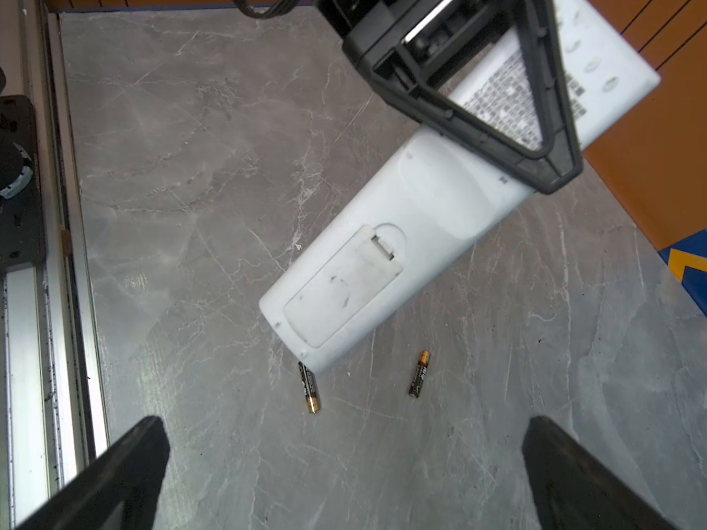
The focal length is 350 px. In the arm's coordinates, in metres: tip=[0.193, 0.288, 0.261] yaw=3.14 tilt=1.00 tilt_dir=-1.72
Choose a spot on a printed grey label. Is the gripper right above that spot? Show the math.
Printed grey label: at (506, 92)
Going straight down, the gripper lands at: (281, 444)
Error right in the image ≈ 0.053 m
Error up in the image ≈ 0.103 m
Image right, in the arm's axes = (cos(yaw), sin(yaw)) = (cos(3.14), sin(3.14)) = (-1.000, 0.002)
Image up, in the arm's axes = (-sin(yaw), cos(yaw)) = (-0.002, -1.000)
Move = error right × image right + error up × image up = 0.053 × (-1.000, 0.002) + 0.103 × (-0.002, -1.000) = (-0.053, -0.103) m
New position = tip + move = (0.193, 0.288) + (-0.053, -0.103) = (0.140, 0.185) m
Distance to move = √((-0.053)² + (-0.103)²) = 0.116 m
Lined up (within 0.02 m)? 0.116 ≥ 0.02, so no
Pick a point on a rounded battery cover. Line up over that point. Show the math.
Rounded battery cover: at (344, 283)
Going straight down, the gripper lands at: (281, 444)
Error right in the image ≈ 0.008 m
Error up in the image ≈ 0.057 m
Image right, in the arm's axes = (cos(yaw), sin(yaw)) = (cos(3.14), sin(3.14)) = (-1.000, 0.002)
Image up, in the arm's axes = (-sin(yaw), cos(yaw)) = (-0.002, -1.000)
Move = error right × image right + error up × image up = 0.008 × (-1.000, 0.002) + 0.057 × (-0.002, -1.000) = (-0.008, -0.057) m
New position = tip + move = (0.193, 0.288) + (-0.008, -0.057) = (0.185, 0.231) m
Distance to move = √((-0.008)² + (-0.057)²) = 0.058 m
Lined up before moving (within 0.02 m)? 0.058 ≥ 0.02, so no
